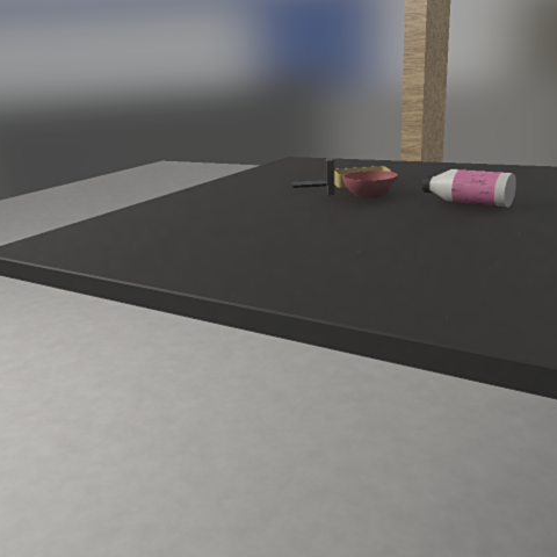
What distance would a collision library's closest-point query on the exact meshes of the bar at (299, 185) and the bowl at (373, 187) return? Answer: 7.7 centimeters
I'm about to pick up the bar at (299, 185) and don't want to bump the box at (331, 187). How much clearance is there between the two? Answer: 7.1 centimeters
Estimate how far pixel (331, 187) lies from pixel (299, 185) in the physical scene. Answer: 10.3 centimeters
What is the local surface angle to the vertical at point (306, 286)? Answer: 90°
